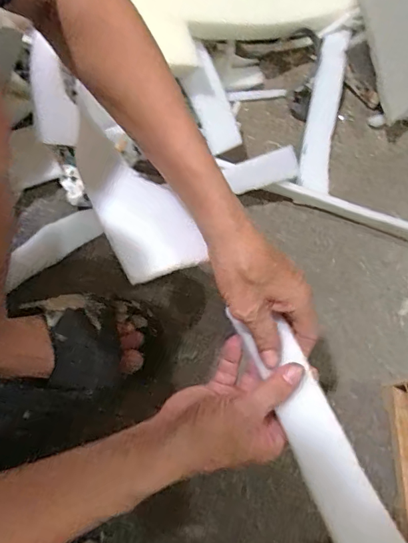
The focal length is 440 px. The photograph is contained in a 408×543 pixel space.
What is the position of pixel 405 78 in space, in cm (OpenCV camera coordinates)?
(31.3, -30.1, 63.5)

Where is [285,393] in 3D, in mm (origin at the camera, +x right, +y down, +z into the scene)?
(67, 95, 354)

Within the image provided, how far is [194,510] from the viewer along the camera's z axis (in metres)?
0.53

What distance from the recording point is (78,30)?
0.30 m

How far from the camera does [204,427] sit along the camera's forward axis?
33.0 cm

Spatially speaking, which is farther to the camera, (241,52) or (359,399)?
(241,52)

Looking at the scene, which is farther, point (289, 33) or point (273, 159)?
point (289, 33)

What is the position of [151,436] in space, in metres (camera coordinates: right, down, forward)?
(-0.036, 0.119, 0.340)

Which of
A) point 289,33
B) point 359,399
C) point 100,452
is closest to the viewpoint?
point 100,452

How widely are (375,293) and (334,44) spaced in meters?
0.39

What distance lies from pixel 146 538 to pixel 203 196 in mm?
410

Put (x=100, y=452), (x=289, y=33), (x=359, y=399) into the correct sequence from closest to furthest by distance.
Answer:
(x=100, y=452), (x=359, y=399), (x=289, y=33)

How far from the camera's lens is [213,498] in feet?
1.76

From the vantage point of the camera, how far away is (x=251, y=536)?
521 millimetres

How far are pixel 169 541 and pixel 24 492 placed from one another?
0.903ft

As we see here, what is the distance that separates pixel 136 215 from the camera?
39.5 cm

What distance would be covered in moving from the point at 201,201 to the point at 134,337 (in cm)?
29.0

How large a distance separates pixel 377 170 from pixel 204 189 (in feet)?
1.33

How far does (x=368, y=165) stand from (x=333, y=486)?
46.1 centimetres

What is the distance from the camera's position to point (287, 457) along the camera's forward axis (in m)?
0.54

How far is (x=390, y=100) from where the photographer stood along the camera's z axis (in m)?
0.63

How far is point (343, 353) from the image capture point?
22.15 inches
